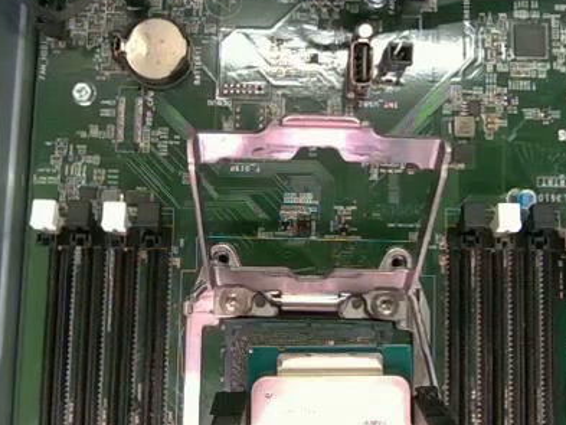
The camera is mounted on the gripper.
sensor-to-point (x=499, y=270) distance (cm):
18
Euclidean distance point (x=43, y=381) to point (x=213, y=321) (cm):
5
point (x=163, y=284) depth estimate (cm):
18
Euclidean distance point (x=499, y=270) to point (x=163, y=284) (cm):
10
